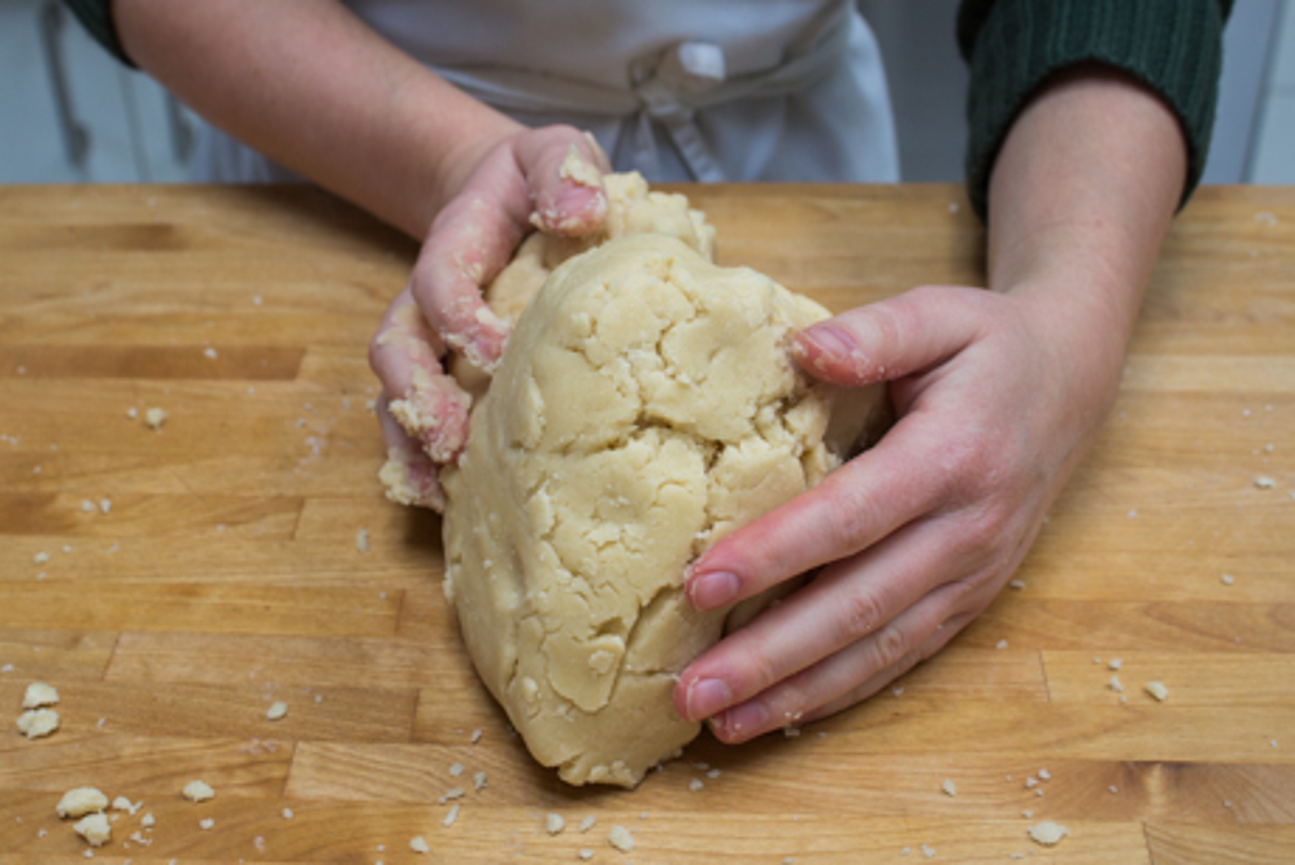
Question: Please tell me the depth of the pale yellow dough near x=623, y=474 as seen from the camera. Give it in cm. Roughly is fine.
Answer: 65 cm

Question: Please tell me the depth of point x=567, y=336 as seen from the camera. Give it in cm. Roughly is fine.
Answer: 66 cm

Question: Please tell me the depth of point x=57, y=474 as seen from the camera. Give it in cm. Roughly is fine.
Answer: 82 cm

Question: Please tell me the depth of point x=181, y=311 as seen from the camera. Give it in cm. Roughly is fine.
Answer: 91 cm

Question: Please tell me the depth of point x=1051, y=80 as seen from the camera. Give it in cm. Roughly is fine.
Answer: 87 cm

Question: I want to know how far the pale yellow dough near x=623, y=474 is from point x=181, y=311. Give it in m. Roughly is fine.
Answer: 0.35 m

